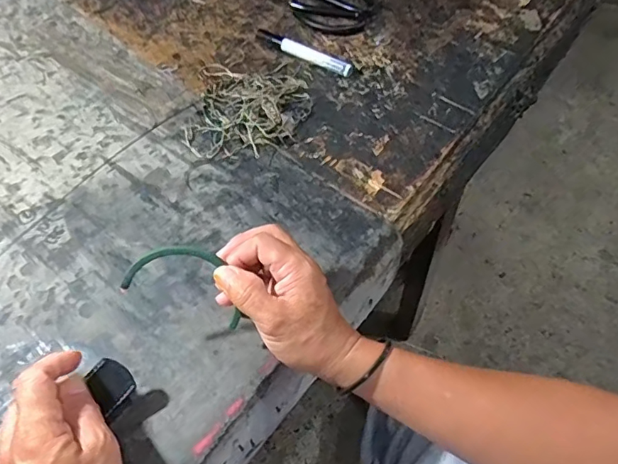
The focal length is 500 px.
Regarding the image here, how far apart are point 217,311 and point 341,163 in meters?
0.208

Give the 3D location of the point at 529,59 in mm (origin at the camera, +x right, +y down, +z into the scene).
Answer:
(286, -224, 651)

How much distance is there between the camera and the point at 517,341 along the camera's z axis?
123.5 centimetres

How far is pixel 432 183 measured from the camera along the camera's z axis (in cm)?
54.2

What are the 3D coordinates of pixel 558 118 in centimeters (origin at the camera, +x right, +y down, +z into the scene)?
(84.3, -38.2, 168.6)

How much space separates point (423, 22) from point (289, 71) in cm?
20.7

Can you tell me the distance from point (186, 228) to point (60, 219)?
12.2 cm

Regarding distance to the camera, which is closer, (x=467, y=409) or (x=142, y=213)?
(x=467, y=409)

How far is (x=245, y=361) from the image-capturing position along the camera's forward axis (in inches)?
16.01

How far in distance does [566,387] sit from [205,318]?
285 millimetres

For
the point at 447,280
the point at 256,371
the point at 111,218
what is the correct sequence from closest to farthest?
the point at 256,371
the point at 111,218
the point at 447,280

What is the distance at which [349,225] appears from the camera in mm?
483

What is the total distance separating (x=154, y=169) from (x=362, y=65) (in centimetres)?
28.7

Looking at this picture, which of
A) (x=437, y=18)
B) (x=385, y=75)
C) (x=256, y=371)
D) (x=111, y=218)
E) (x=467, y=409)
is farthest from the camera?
(x=437, y=18)

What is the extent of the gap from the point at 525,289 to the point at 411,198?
95.6 cm

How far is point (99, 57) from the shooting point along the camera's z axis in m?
0.618

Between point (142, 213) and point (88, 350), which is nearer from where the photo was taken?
point (88, 350)

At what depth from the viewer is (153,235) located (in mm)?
476

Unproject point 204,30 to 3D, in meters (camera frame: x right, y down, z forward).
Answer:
(-0.136, -0.261, 0.657)

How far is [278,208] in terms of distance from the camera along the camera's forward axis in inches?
19.51

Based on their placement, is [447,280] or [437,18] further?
[447,280]

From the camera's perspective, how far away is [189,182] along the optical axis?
51.3cm

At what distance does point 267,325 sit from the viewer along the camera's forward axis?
35.7cm
